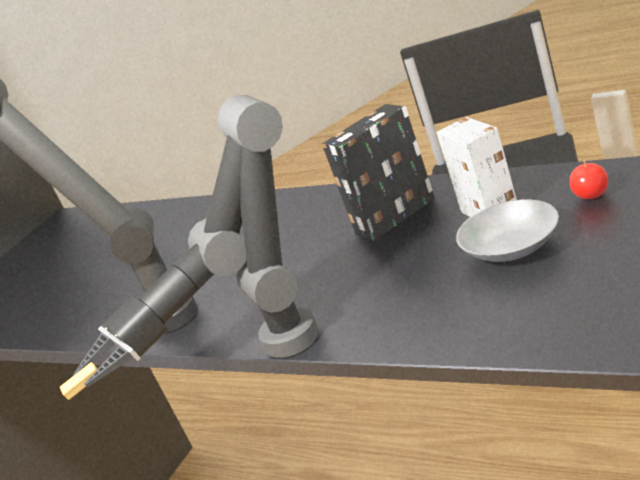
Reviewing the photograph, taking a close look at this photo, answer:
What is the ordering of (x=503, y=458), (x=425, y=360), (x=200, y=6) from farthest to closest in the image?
(x=200, y=6), (x=503, y=458), (x=425, y=360)

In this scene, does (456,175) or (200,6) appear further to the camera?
(200,6)

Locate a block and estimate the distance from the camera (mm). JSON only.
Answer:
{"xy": [78, 381], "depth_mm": 1280}

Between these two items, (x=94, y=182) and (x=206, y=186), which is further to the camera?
(x=206, y=186)

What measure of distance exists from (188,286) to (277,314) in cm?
14.5

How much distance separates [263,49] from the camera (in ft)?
14.779

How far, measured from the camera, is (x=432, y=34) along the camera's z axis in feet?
16.697

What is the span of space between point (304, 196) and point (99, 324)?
0.504m

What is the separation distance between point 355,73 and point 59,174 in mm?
3540

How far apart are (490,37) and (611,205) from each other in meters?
1.273

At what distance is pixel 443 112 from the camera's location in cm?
274.9

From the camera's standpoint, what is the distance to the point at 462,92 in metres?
2.707

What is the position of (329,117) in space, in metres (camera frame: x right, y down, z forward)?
(0.051, -0.662, 4.815)

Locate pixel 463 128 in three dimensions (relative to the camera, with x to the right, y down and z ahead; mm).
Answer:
(243, -189, 1510)

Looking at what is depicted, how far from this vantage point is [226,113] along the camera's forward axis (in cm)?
128.4

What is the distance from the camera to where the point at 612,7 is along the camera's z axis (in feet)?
16.114

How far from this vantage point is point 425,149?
4126 mm

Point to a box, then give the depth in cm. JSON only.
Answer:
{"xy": [379, 171], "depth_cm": 159.9}

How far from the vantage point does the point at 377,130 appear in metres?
1.578
